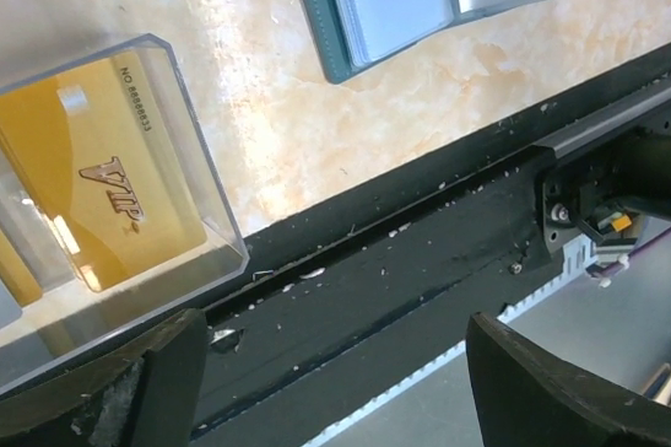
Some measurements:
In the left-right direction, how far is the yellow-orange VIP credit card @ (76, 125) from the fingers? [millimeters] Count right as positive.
-96

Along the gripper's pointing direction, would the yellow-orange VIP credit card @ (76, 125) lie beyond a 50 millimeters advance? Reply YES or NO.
YES

